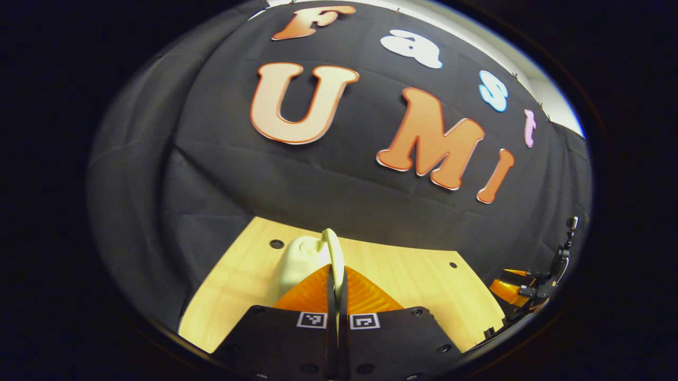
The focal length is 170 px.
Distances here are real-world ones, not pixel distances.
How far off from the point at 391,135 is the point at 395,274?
0.581 metres

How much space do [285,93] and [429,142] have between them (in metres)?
0.501

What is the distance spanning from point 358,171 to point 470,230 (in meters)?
0.640

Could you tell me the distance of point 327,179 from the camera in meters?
0.576

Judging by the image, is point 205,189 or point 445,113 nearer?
point 445,113

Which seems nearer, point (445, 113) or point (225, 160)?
point (445, 113)

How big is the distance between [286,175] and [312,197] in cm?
13.2

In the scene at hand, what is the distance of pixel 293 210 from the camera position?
0.660 m

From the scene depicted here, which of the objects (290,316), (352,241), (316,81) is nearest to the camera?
(290,316)

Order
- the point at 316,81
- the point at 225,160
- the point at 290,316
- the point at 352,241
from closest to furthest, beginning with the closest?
the point at 290,316, the point at 316,81, the point at 225,160, the point at 352,241

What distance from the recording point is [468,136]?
1.511 feet

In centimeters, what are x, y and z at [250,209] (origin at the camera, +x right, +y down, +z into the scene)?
(-38.8, 8.0, 67.7)

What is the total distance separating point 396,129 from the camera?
47.6cm

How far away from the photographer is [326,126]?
475 mm

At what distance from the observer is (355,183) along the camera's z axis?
0.582 m

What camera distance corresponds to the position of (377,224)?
686 mm

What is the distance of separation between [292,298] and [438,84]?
2.209 feet

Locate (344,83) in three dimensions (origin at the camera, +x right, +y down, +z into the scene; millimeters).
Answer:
(16, -369, 400)

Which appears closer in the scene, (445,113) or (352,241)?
(445,113)

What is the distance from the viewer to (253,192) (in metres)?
0.618

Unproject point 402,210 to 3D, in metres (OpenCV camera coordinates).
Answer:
(0.257, 0.075, 0.642)

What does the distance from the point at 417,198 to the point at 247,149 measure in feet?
2.178

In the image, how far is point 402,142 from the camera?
1.622 feet
